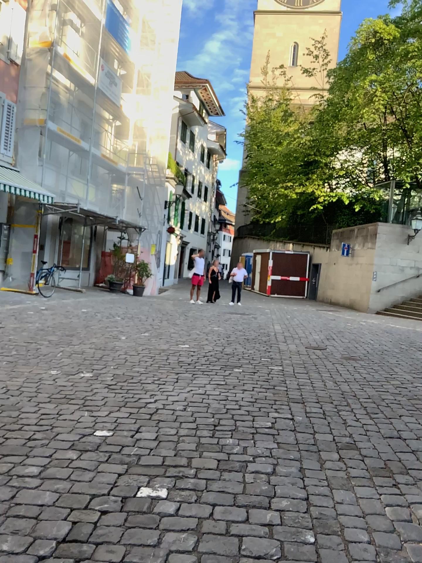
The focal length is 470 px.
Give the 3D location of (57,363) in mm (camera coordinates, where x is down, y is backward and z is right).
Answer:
(910, -4902, -1592)

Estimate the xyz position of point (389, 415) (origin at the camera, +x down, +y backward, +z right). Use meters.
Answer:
(1.19, -4.01, 1.52)

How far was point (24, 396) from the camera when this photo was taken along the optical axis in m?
3.85

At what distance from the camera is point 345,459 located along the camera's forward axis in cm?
303

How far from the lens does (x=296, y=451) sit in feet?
10.2

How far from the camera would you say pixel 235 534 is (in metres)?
2.10

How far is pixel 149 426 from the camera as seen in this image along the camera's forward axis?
336 centimetres

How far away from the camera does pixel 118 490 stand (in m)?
2.42

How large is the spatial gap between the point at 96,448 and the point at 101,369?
192 cm

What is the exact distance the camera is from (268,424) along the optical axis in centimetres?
359

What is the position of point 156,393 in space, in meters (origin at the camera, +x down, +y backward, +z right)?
(1.05, -4.16, -0.48)

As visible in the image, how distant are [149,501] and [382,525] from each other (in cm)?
114

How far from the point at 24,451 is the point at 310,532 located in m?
1.71

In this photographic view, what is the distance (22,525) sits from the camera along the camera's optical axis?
2.06m

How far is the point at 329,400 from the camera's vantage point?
4.34 metres
